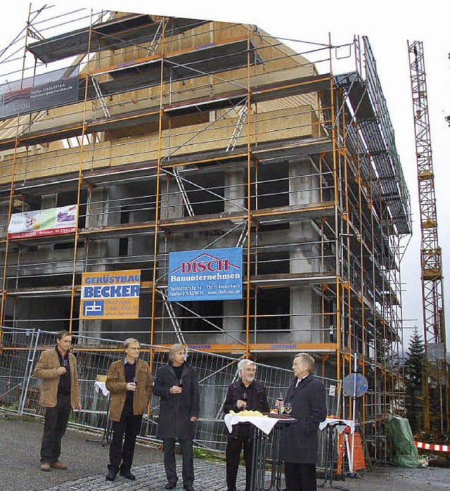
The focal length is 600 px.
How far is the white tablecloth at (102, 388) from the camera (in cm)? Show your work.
Opposite edges: (104, 381), (104, 396)
Physical size ≈ 27.4 cm
Apparent size = 396 - 381 = 15 px
Distance = focal length * physical size / apparent size = 600 * 27.4 / 15 = 1096.0 cm
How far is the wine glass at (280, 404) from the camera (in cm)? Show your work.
Opposite edges: (280, 393), (278, 413)
Physical size ≈ 23.9 cm
Apparent size = sqrt((280 - 278)^2 + (413 - 393)^2) = 20 px
Distance = focal length * physical size / apparent size = 600 * 23.9 / 20 = 717.0 cm
